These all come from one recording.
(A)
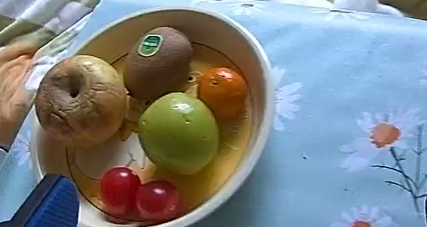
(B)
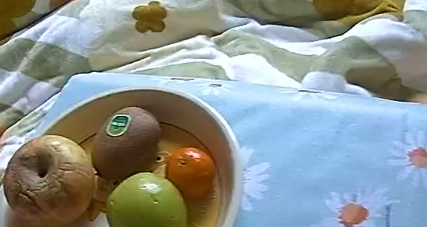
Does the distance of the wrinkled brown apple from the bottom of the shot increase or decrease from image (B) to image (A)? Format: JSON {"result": "increase"}
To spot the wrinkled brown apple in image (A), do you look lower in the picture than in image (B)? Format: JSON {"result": "no"}
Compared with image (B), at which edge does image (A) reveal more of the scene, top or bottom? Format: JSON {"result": "bottom"}
